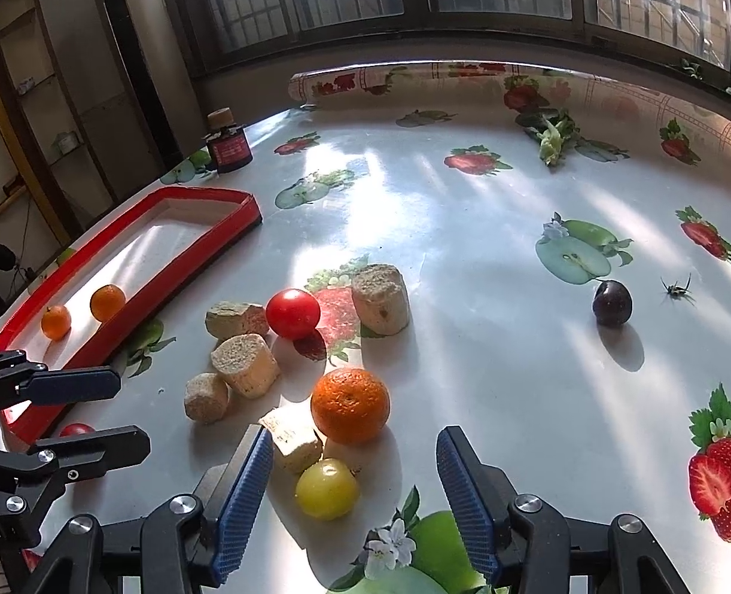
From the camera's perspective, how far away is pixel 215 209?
0.377 meters

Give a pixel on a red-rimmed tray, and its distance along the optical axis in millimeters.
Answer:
[200, 242], 286 millimeters

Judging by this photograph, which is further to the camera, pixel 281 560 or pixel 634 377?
pixel 634 377

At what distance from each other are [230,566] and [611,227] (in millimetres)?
343

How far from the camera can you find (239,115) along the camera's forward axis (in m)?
1.849

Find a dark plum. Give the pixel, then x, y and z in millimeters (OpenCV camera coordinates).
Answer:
(612, 302), at (147, -1, 184)

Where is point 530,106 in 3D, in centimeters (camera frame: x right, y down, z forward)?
(26.5, -31.4, 49.4)

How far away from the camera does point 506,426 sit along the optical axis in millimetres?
162

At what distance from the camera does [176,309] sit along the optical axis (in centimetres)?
27.0

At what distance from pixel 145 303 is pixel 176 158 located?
1946mm

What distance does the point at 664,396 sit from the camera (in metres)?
0.151

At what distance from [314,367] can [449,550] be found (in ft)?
0.405

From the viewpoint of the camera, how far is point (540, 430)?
0.157 meters

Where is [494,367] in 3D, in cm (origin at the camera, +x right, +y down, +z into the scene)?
(7.0, 3.7, 18.8)

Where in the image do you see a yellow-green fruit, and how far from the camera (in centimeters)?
[326, 489], 13.3 centimeters

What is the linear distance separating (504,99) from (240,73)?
1.706 meters

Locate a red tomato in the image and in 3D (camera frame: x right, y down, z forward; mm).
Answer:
[291, 313], at (-43, 9, 211)

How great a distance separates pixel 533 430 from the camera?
0.518 feet

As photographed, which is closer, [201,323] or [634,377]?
[634,377]

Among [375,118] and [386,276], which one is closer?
[386,276]

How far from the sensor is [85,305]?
0.305 meters
